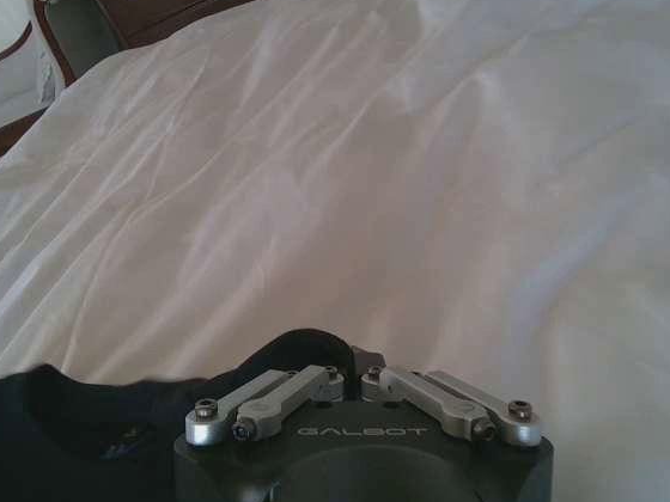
What's the distance between pixel (497, 141) and pixel (117, 300) in inches? Tell me briefly.
Looks like 13.4 in.
Which is farther from the spot the photo was taken from, pixel (555, 427) or pixel (12, 307)? Tell me briefly.
Pixel (12, 307) is deeper.
How far is pixel (433, 120) from me, looking through this camera in inches? Tell me briefly.
The camera is 16.9 in from pixel (433, 120).
Where along the depth axis is pixel (187, 356), counting from the camera in inches? Tell me briefly.
The depth is 12.8 in.
